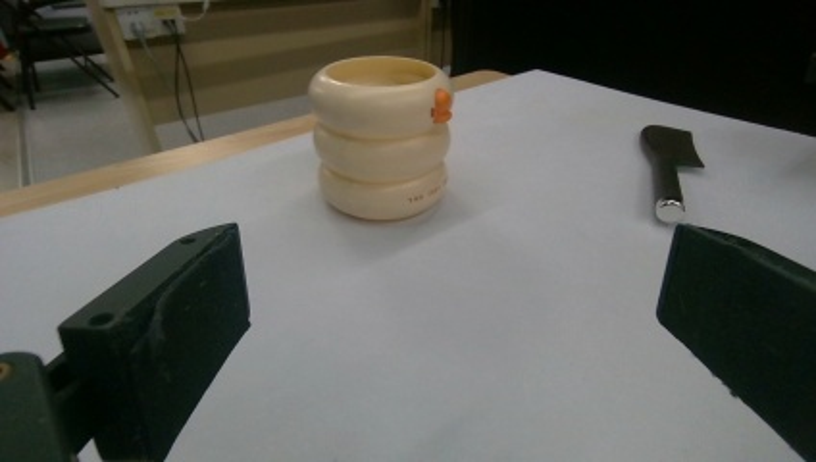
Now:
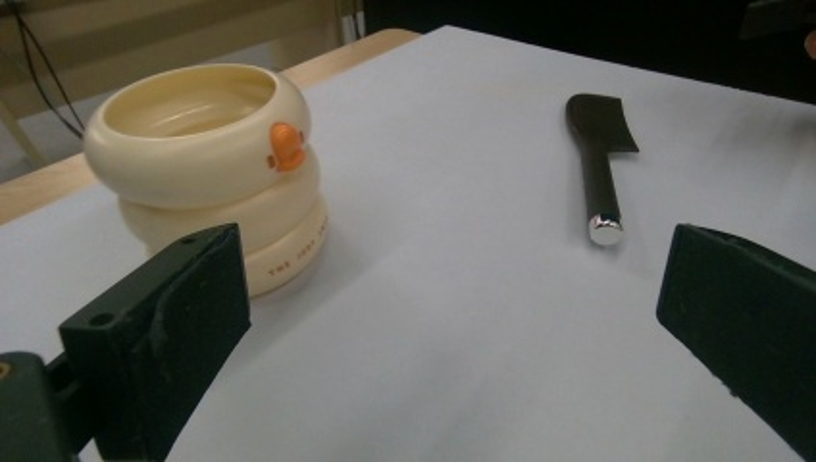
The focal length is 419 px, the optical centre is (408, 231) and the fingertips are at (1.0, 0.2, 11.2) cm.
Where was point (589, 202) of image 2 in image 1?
[656, 192]
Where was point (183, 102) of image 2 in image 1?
[363, 79]
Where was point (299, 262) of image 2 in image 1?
[429, 199]
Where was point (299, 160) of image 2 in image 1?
[447, 118]
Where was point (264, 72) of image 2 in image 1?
[423, 63]
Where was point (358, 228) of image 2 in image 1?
[467, 192]
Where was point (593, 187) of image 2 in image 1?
[661, 181]
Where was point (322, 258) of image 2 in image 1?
[440, 205]
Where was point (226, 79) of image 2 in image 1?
[390, 69]
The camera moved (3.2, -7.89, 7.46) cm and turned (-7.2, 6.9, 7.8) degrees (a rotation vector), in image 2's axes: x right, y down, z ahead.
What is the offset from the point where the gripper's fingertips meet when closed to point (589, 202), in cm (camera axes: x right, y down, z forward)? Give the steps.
Match in image 1: (656, 192)
Lens distortion: small
Corrected for the turn = (656, 192) rotated by (7.2, -6.9, -7.8) degrees = (587, 113)
Parallax in y = 113 - 202 = -89 px
Pixels from centre = 113 - 231 = -118 px
Depth = (focal length · move down - pixels from centre · move ahead) / parallax = (419 · (-7.89) - (-118) · 7.46) / (-89) = (-3305.91 - (-880.28)) / (-89) = -2425.63 / (-89) = 27.3 cm
Right of the camera = (x - centre x) · depth / focal length = (589 - 408) · 27.3 / 419 = 11.8 cm
Down from the camera = (y - centre y) · depth / focal length = (202 - 231) · 27.3 / 419 = -1.9 cm
Offset = (right, down, depth) - fingertips = (11.8, -1.9, 27.3) - (1.0, 0.2, 11.2) = (10.8, -2.1, 16.1) cm
If I closed now, would that point be between the fingertips? no
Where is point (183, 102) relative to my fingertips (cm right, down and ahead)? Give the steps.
Match in image 1: (363, 79)
Lens distortion: small
Corrected for the turn = (363, 79) rotated by (7.2, -6.9, -7.8) degrees = (281, 24)
Parallax in x = 281 - 183 = 98 px
Pixels from centre = 281 - 408 = -127 px
Depth = (focal length · move right - pixels from centre · move ahead) / parallax = (419 · 3.2 - (-127) · 7.46) / 98 = (1340.8 - (-947.42)) / 98 = 2288.22 / 98 = 23.3 cm
Right of the camera = (x - centre x) · depth / focal length = (183 - 408) · 23.3 / 419 = -12.5 cm
Down from the camera = (y - centre y) · depth / focal length = (102 - 231) · 23.3 / 419 = -7.2 cm
Offset = (right, down, depth) - fingertips = (-12.5, -7.2, 23.3) - (1.0, 0.2, 11.2) = (-13.5, -7.4, 12.1) cm
If I closed now, would that point be between the fingertips? no
